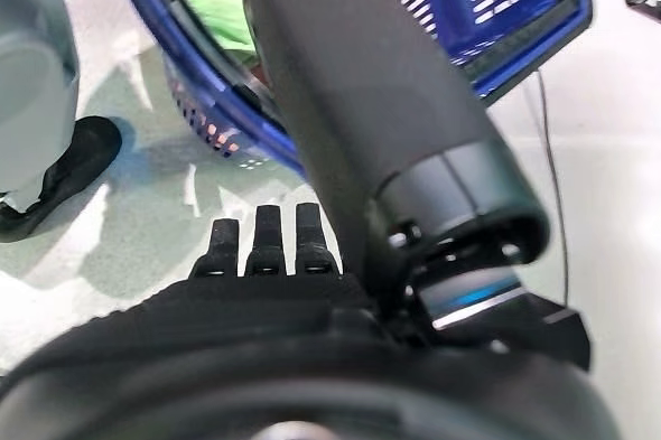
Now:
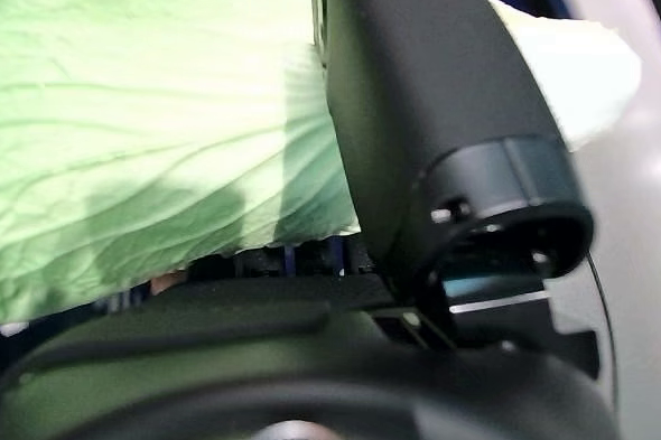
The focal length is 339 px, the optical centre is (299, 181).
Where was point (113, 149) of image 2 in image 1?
out of view
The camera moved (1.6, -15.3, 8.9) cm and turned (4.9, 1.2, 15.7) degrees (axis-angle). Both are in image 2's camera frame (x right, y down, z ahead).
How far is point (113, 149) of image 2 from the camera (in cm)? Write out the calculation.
In image 1: out of view, so can't triangulate
Depth by eye ≈ 10.0 cm
